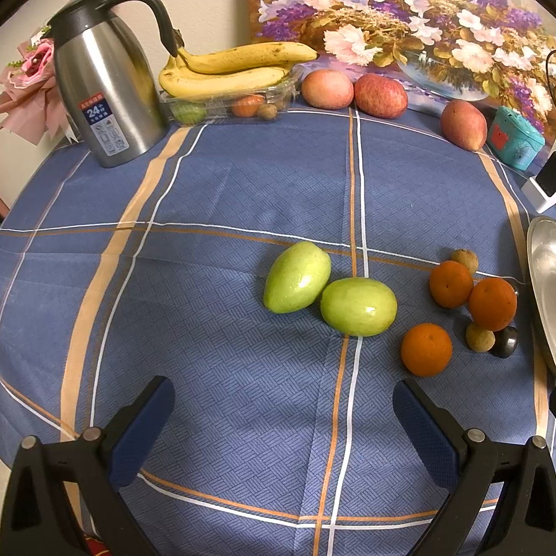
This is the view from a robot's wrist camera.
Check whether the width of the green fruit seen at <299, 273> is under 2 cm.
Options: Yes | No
No
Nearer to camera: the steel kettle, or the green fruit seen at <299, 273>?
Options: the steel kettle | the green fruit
the green fruit
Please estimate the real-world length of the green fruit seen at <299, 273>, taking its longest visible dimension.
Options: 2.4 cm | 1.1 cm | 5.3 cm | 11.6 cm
5.3 cm
